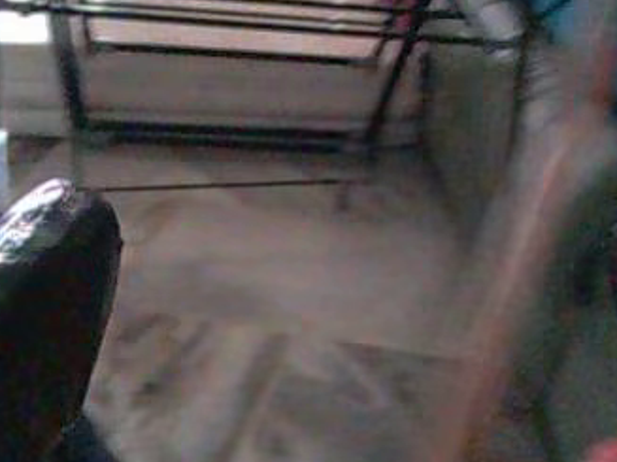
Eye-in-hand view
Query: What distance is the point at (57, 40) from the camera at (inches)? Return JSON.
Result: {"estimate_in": 47.5}
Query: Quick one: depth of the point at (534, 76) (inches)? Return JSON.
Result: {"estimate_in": 39.1}
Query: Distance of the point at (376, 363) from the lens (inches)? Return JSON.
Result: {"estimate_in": 43.2}
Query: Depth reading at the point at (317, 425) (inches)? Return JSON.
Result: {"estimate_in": 39.6}
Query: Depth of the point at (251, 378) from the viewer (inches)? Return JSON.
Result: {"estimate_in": 41.2}
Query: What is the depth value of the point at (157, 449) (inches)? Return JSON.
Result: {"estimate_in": 37.4}
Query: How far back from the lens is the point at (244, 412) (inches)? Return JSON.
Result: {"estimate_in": 39.5}
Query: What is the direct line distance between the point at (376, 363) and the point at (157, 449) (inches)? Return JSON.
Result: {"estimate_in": 12.9}
